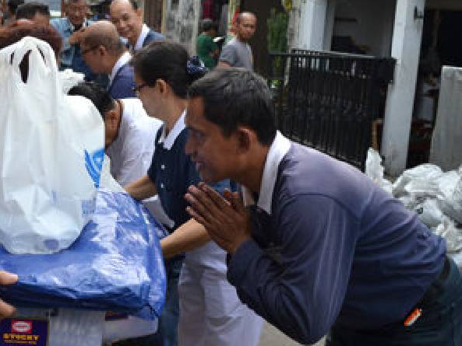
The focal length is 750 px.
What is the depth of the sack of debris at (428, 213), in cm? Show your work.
Edges: (421, 200), (438, 225)
Actual size: about 25.5 cm
Size in the image = sqrt((438 - 421)^2 + (225 - 200)^2) = 30 px
Distance from the camera = focal length * actual size / size in the image = 750 * 25.5 / 30 = 637.5 cm
